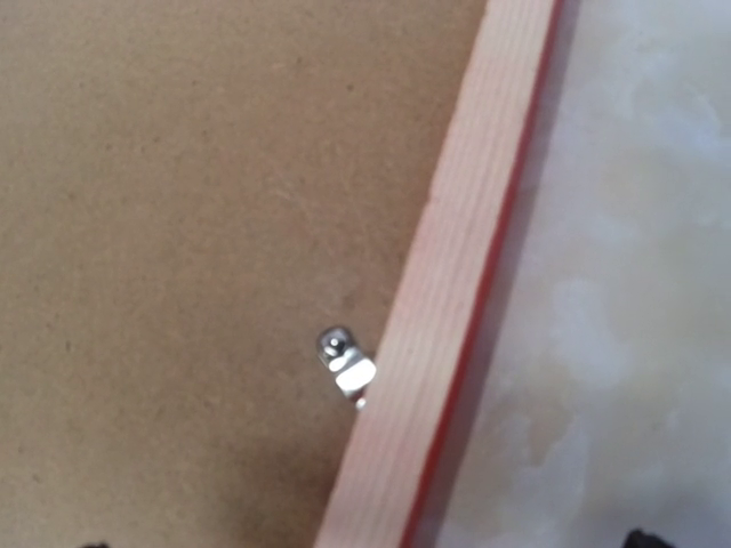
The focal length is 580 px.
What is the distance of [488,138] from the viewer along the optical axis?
0.125m

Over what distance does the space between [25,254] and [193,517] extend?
94mm

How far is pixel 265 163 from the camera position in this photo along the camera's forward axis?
0.149 meters

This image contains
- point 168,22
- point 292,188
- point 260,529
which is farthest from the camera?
point 168,22

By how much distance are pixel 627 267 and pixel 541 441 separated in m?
0.042

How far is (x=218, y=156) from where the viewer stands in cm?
15.3

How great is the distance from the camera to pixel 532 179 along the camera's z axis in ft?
0.436

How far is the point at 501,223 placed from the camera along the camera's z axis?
4.91 inches

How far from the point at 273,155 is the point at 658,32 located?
0.349ft

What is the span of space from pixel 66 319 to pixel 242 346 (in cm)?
5.5

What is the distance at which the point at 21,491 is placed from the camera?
0.139 metres

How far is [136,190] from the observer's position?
157 mm

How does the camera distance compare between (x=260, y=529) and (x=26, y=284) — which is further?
(x=26, y=284)

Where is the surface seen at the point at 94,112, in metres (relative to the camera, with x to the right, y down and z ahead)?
(-0.083, -0.051, 0.170)

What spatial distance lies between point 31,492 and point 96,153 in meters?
0.099

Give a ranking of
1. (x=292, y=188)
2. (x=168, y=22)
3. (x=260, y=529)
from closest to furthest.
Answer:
(x=260, y=529) < (x=292, y=188) < (x=168, y=22)

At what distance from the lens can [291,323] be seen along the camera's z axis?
0.135 meters

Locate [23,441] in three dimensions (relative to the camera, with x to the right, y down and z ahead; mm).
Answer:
(-92, 46, 143)

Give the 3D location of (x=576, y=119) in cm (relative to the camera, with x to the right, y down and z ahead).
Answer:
(5.3, -3.8, 13.4)

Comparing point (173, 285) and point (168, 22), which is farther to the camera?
point (168, 22)

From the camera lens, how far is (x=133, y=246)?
152 millimetres

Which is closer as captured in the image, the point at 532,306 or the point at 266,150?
the point at 532,306

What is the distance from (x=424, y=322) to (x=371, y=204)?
0.116ft
